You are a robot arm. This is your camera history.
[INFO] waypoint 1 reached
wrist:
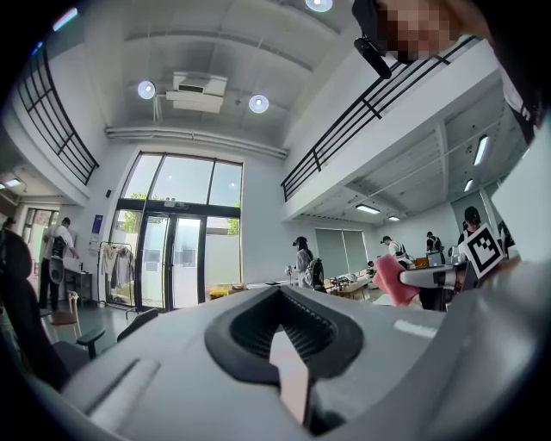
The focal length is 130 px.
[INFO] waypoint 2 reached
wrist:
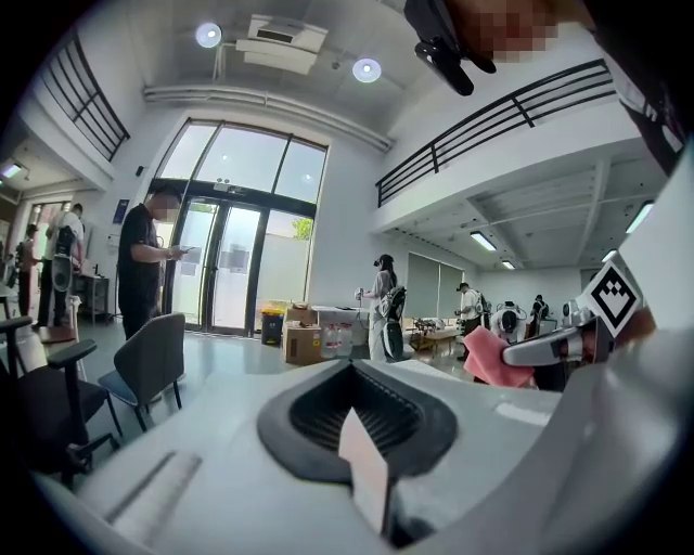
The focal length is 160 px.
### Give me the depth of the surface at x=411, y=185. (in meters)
About 2.64 meters.

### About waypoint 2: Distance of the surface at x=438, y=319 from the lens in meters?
About 4.41 meters.

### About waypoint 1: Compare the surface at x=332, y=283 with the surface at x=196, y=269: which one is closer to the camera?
The surface at x=196, y=269.

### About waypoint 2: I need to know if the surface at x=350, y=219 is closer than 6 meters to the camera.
Yes.

